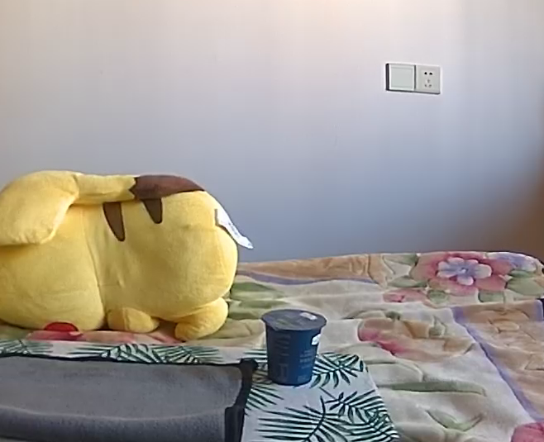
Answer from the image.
> How far from the camera would you say the point at <32, 229> is, in cm?
77.1
> Depth estimate for the point at <107, 347>, please. Answer in cm.
70.0
> What's the distance from my viewpoint to the point at <185, 103>, in cm?
179.5
> How far from the camera would you say the point at <288, 168> is, in cm?
183.1
> For the log: distance between the point at <185, 103> and the point at <288, 168>, in cm?
35.9
> depth from camera for the point at <171, 97>
Answer in cm.
179.0
> What distance is the point at <154, 394> from the camera at, in cm?
56.5
